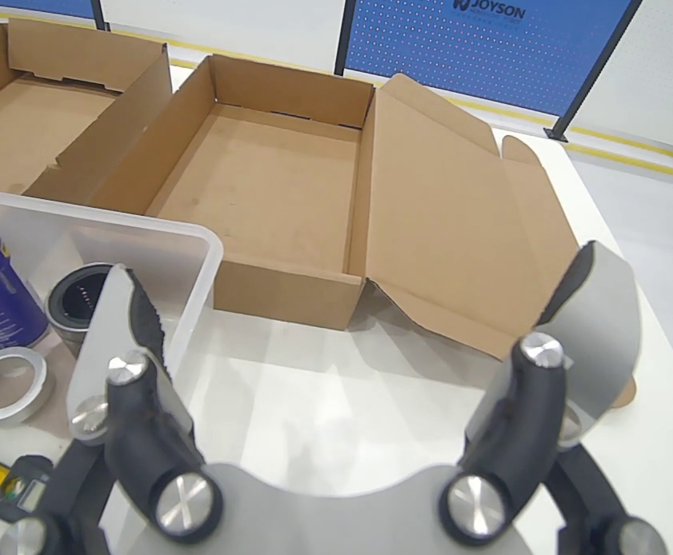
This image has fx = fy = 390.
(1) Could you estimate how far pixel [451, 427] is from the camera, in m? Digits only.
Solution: 0.286
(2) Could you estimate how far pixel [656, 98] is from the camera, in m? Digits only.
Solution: 2.118
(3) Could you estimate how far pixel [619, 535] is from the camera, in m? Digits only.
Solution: 0.065
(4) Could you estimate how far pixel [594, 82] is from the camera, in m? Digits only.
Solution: 2.100
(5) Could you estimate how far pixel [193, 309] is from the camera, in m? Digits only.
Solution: 0.204
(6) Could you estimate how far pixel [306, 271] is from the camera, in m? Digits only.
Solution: 0.267
